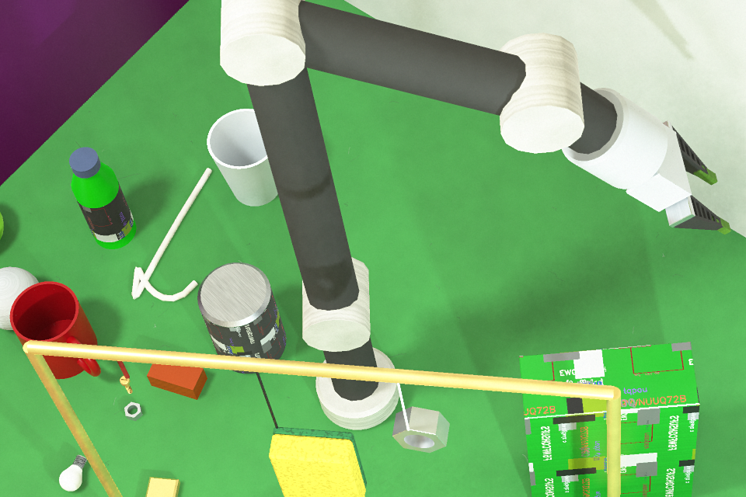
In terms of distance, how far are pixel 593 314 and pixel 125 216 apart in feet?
1.661

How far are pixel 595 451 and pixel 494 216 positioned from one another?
0.369 meters

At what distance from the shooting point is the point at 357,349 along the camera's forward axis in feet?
5.830

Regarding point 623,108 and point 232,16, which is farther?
point 623,108

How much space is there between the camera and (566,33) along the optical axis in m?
1.883

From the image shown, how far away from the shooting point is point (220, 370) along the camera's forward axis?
1.935 metres

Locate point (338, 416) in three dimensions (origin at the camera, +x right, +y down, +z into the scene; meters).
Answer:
(-0.034, 0.167, 1.862)

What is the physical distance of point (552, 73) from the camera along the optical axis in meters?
1.396

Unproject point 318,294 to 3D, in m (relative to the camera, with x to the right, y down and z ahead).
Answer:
(-0.049, 0.042, 1.680)

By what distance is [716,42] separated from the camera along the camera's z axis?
171.5 centimetres

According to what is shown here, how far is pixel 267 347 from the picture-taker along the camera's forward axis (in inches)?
74.56

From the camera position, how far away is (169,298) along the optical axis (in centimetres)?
197.9

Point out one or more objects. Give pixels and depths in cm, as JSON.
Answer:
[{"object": "nut", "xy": [421, 429], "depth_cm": 149.1}, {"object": "block", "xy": [178, 379], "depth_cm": 190.9}]

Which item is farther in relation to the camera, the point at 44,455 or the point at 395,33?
the point at 44,455

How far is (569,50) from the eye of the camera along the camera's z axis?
1419 millimetres

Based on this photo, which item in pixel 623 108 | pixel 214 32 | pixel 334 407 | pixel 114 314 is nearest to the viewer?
pixel 623 108

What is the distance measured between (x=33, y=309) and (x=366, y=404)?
0.369m

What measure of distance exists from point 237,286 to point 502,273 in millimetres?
288
